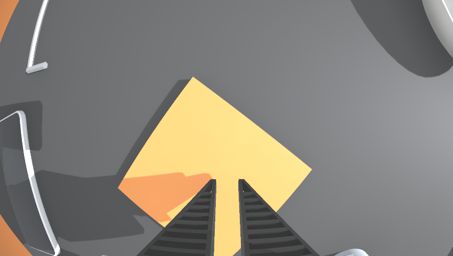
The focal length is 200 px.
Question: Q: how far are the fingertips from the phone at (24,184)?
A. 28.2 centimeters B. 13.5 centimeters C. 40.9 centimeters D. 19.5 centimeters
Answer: D

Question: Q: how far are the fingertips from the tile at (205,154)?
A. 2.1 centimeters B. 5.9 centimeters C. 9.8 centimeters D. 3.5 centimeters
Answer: A

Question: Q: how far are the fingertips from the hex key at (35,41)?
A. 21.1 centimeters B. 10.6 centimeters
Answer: A

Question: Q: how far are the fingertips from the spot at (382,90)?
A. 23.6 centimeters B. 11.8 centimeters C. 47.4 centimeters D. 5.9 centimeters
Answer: B

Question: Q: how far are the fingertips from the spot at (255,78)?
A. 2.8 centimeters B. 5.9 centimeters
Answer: B

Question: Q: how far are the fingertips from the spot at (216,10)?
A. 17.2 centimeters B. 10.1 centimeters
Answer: B

